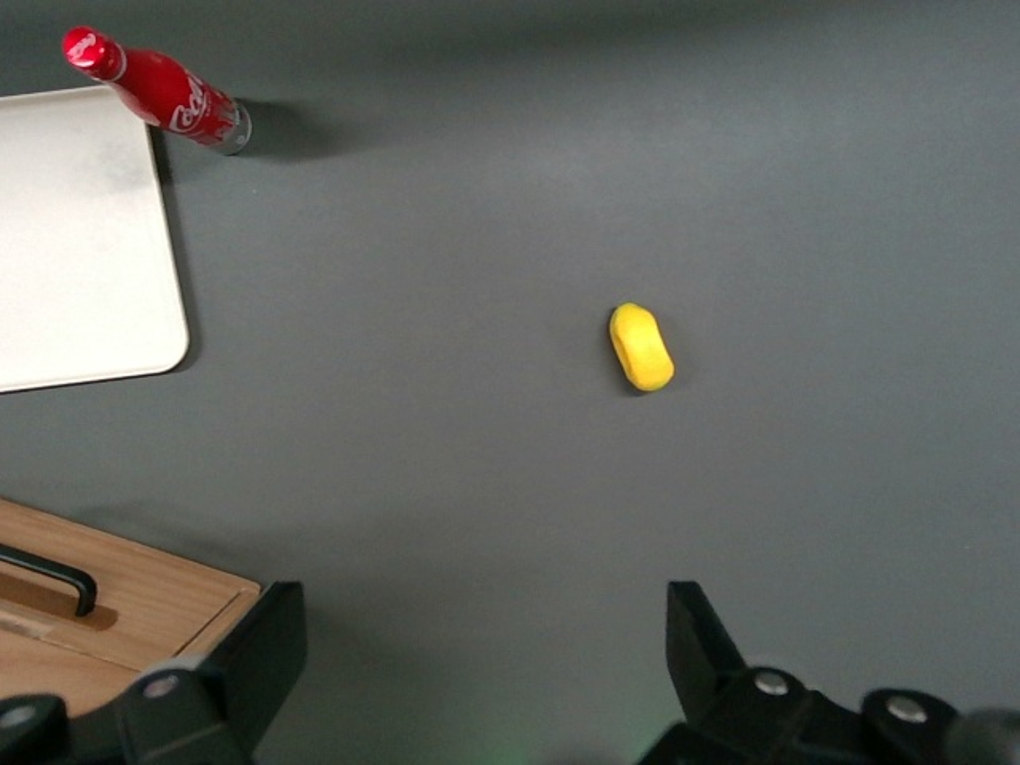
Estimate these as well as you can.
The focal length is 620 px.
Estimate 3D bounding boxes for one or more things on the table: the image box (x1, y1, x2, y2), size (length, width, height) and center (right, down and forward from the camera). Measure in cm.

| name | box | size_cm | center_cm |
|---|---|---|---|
| yellow object | [609, 303, 674, 392] | [8.2, 4.3, 5.0] | [12.0, -3.4, 57.9] |

